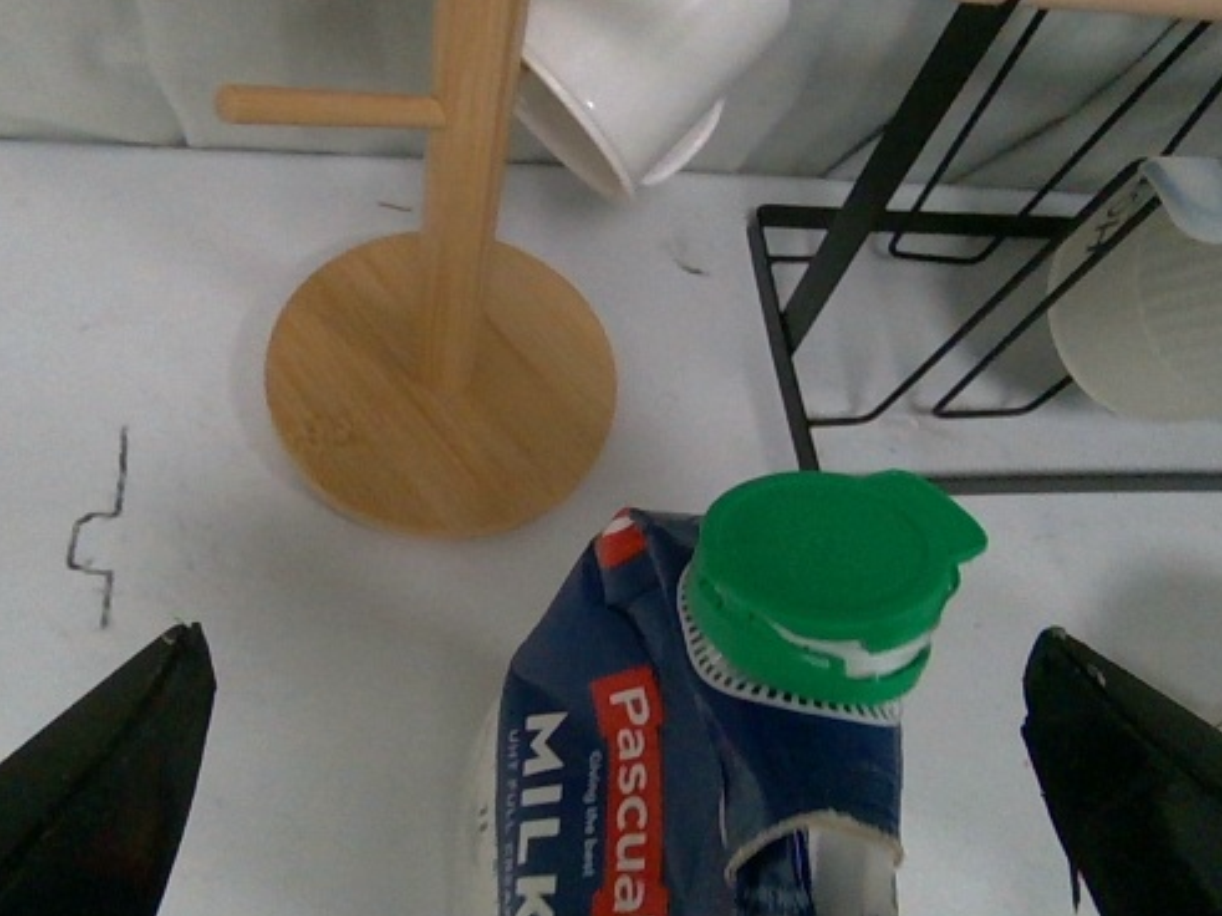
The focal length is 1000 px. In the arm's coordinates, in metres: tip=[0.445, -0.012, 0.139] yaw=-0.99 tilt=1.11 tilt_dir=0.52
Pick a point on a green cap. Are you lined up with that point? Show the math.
Green cap: at (830, 573)
Going straight down, the gripper lands at: (482, 837)
Gap right in the image ≈ 0.029 m
Gap up in the image ≈ 0.012 m
Image right, in the arm's axes = (cos(yaw), sin(yaw)) = (cos(-0.99), sin(-0.99)) = (0.549, -0.836)
Image up, in the arm's axes = (-sin(yaw), cos(yaw)) = (0.836, 0.549)
Move = gap right · image right + gap up · image up = 0.029 · (0.549, -0.836) + 0.012 · (0.836, 0.549) = (0.026, -0.018) m
New position = tip + move = (0.445, -0.012) + (0.026, -0.018) = (0.471, -0.030) m
Length of the move = √(0.026² + (-0.018)²) = 0.032 m
Lined up (within 0.02 m)? 0.032 ≥ 0.02, so no
